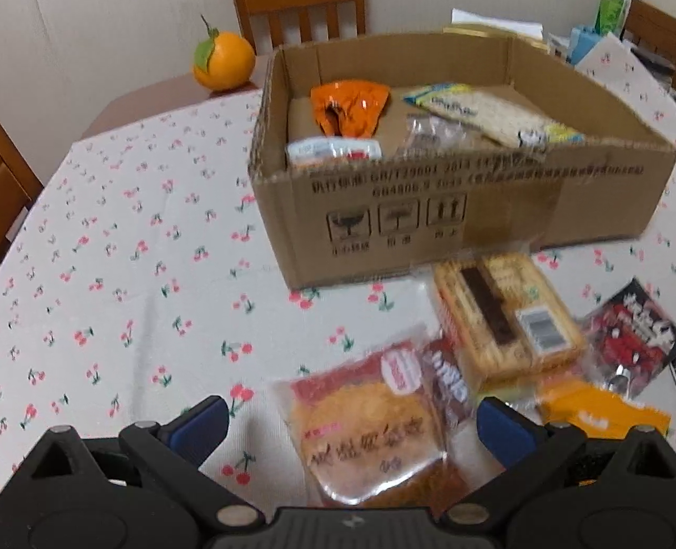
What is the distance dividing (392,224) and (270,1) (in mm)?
1087

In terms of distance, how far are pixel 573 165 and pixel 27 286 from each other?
0.395 meters

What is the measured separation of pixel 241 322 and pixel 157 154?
246 mm

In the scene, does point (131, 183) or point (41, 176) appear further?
point (41, 176)

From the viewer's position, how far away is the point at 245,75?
1.447 ft

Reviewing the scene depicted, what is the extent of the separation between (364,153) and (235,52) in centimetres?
29.4

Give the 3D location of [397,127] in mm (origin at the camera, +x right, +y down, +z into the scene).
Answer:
(48, -123, 307)

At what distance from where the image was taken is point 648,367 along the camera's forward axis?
0.479 ft

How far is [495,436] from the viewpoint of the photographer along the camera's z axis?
0.374 feet

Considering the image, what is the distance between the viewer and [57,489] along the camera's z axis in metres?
0.053

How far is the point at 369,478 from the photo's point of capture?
128mm

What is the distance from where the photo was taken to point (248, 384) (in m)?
0.184

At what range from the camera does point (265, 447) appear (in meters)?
0.162

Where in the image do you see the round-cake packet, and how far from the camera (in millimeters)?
(373, 433), 139 millimeters

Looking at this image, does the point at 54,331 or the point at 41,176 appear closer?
the point at 54,331

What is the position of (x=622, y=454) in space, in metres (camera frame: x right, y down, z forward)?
(0.066, 0.040, 0.066)

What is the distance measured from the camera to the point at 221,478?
15.3 centimetres

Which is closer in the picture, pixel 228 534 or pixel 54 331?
pixel 228 534
